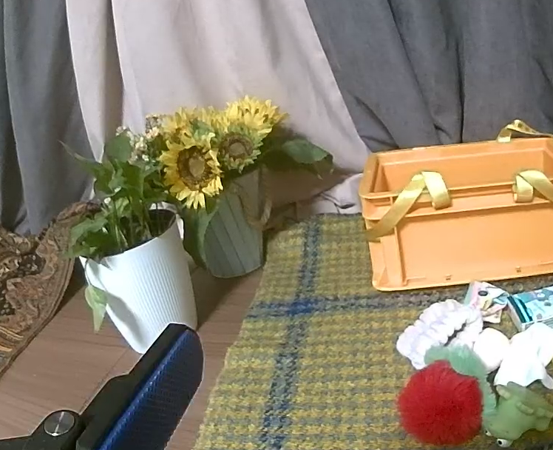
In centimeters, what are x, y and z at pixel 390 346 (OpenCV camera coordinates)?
(12.3, 13.7, 48.6)

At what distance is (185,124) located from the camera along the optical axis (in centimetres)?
62.4

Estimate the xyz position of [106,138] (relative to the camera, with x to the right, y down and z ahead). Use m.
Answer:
(-0.358, -0.167, 0.881)

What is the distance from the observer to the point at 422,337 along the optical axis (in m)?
0.428

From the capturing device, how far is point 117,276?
520mm

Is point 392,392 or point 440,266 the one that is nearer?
point 392,392

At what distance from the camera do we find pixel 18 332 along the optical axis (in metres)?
0.682

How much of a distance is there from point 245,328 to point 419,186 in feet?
0.935

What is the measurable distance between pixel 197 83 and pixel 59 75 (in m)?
0.351

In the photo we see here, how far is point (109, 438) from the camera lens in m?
0.075

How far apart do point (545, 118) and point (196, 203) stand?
60.4cm

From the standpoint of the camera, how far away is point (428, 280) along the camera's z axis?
56.3cm

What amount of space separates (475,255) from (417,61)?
13.03 inches

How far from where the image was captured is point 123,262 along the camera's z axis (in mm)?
513

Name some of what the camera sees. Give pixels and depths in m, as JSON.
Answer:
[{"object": "orange crate", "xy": [473, 224], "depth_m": 0.517}, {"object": "white scrunchie", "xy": [440, 328], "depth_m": 0.420}, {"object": "red pompom", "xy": [441, 403], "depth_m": 0.332}, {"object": "white pot", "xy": [148, 280], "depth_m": 0.535}]

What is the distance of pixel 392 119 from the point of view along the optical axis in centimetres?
72.1

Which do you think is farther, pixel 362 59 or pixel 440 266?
pixel 362 59

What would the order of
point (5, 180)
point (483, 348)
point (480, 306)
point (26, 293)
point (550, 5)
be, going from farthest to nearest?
point (5, 180)
point (26, 293)
point (550, 5)
point (480, 306)
point (483, 348)
